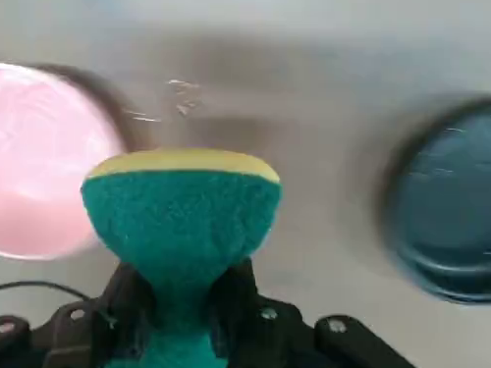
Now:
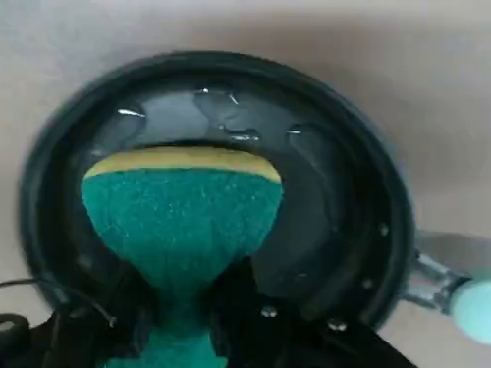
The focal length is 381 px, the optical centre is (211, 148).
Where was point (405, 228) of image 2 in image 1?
out of view
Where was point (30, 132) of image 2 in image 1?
[382, 142]
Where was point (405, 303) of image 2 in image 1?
out of view
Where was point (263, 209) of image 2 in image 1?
moved
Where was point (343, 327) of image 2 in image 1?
on the gripper
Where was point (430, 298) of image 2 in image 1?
out of view
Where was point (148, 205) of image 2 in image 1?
moved
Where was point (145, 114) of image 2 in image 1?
[469, 130]
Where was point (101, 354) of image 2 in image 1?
on the gripper
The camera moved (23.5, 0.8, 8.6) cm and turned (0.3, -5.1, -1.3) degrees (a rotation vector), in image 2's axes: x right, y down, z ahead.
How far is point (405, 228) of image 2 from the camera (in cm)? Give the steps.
Same point in image 1: out of view, so can't triangulate
Depth: about 14.6 cm
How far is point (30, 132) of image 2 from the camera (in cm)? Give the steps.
Same point in image 1: (382, 142)
Lens distortion: small
Corrected for the turn = (382, 142) rotated by (-0.3, 5.1, 1.3) degrees = (425, 148)
Parallax in x = 425 - 30 = 395 px
Pixels from centre = 425 - 211 = 214 px
Depth = (focal length * move right - pixels from centre * move ahead) / parallax = (381 * 23.5 - 214 * 8.6) / 395 = (8953.5 - 1840.4) / 395 = 7113.1 / 395 = 18.0 cm
